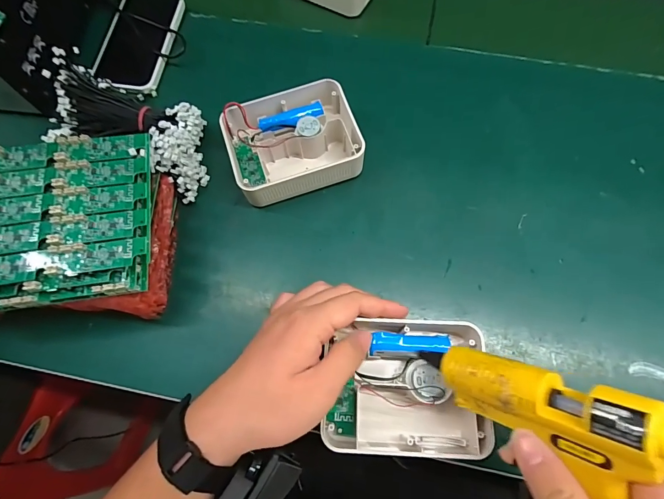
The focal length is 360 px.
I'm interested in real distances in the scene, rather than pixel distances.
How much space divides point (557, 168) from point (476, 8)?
1.856 ft

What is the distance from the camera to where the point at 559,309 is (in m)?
0.333

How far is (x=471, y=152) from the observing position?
1.268ft

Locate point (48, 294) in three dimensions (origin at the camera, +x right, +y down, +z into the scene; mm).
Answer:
(-219, 35, 277)

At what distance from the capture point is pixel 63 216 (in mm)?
277

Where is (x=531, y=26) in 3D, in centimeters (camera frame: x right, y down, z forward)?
(40.3, -45.0, 72.3)

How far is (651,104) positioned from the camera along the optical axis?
0.403 meters

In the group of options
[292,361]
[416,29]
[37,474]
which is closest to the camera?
[292,361]

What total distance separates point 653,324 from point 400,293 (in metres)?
0.232

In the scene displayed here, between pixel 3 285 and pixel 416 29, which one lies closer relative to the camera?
pixel 3 285

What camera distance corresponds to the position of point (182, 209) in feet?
1.211

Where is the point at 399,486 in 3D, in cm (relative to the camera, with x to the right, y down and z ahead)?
(9.8, 34.6, 52.3)

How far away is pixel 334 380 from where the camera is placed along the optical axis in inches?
9.67

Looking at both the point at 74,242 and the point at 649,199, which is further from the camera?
the point at 649,199

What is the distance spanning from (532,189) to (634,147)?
0.125 metres

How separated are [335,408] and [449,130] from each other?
30.9 cm

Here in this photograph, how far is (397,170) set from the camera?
0.379 metres

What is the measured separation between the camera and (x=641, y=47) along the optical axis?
23.93 inches

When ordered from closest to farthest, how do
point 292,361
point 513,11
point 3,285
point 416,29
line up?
point 292,361 → point 3,285 → point 416,29 → point 513,11

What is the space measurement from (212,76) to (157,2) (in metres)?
0.120

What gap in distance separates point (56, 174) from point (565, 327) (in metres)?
0.457

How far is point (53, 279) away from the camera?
0.885 feet

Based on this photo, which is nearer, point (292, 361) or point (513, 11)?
point (292, 361)
